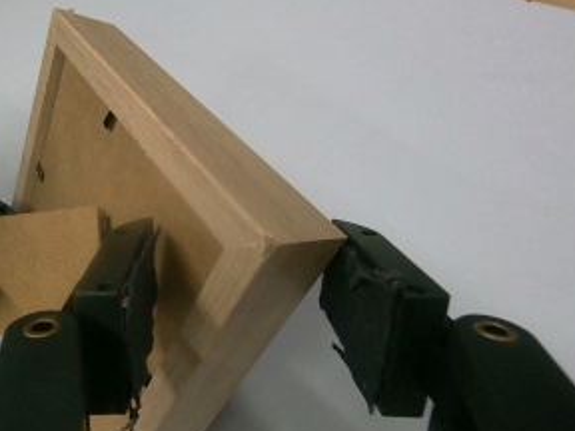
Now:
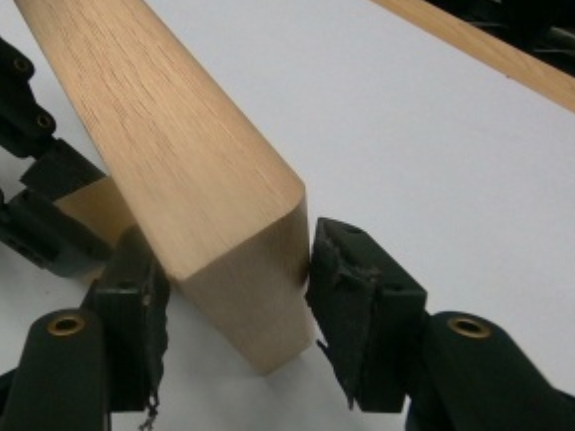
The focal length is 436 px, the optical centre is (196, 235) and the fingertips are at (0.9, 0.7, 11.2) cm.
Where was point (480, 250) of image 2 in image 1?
[497, 230]
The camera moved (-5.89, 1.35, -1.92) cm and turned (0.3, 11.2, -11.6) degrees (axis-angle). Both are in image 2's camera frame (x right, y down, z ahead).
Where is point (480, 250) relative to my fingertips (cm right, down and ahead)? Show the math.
In image 1: (497, 230)
Lens distortion: small
Without the rotation = (497, 230) rotated by (-0.3, -11.2, 11.6) degrees = (381, 279)
Parallax in x = 381 - 480 = -99 px
Pixels from centre = 381 - 196 = 185 px
Depth = (focal length * move right - pixels from centre * move ahead) / parallax = (436 * (-5.89) - 185 * (-1.92)) / (-99) = (-2568.04 - (-355.2)) / (-99) = -2212.84 / (-99) = 22.4 cm
Right of the camera = (x - centre x) * depth / focal length = (480 - 196) * 22.4 / 436 = 14.6 cm
Down from the camera = (y - centre y) * depth / focal length = (250 - 235) * 22.4 / 436 = 0.8 cm
From the fingertips = (right, down, depth) - fingertips = (14.6, 0.8, 22.4) - (0.9, 0.7, 11.2) = (13.7, 0.1, 11.2) cm
Would the fingertips close on that exact spot? no
